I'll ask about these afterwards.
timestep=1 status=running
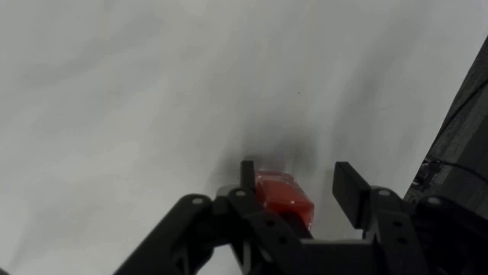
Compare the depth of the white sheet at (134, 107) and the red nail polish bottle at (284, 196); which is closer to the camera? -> The red nail polish bottle.
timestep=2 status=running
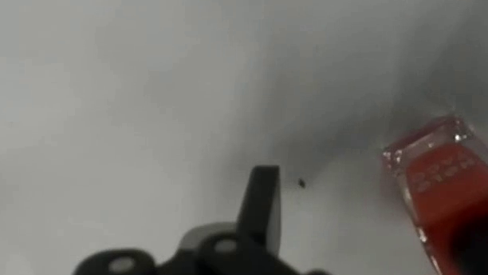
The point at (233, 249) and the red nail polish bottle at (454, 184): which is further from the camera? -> The red nail polish bottle at (454, 184).
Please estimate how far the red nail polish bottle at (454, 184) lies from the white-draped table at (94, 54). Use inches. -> Around 4.2 inches.
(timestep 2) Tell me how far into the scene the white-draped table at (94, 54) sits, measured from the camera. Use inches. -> Around 6.8 inches.
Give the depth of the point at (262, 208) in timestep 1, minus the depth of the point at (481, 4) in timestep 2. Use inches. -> -1.9 inches.
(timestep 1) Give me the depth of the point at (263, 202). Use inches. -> Around 5.7 inches.
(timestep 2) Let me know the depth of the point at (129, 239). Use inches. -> Around 7.8 inches.
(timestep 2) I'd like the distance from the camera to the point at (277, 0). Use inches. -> Around 6.4 inches.
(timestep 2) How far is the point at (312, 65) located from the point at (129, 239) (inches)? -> Around 3.2 inches.
